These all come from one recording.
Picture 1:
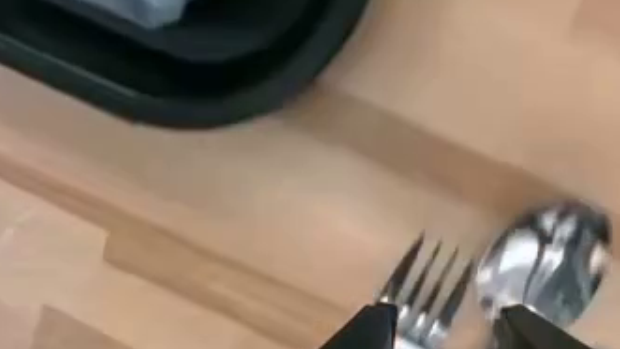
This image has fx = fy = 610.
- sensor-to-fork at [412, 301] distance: 217 mm
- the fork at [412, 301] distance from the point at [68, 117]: 148 mm
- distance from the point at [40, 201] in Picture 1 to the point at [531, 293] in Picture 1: 194 mm
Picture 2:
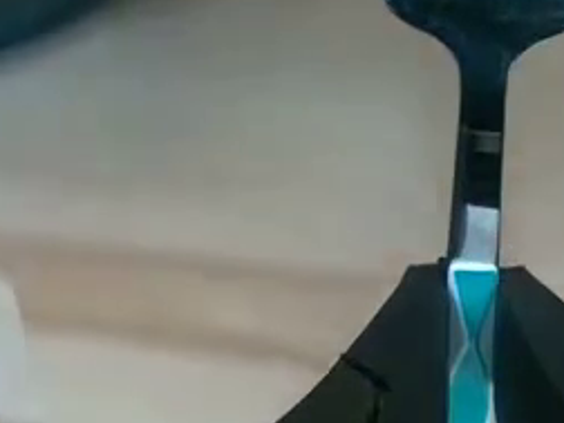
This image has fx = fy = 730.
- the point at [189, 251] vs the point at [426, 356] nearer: the point at [426, 356]
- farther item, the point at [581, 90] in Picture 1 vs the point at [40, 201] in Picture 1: the point at [40, 201] in Picture 1
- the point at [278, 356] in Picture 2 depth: 157 mm
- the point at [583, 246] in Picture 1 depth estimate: 184 mm
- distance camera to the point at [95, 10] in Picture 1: 231 mm
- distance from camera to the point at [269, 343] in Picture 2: 155 mm
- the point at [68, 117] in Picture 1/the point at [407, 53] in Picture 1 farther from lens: the point at [68, 117] in Picture 1
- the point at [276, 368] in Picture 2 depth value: 158 mm
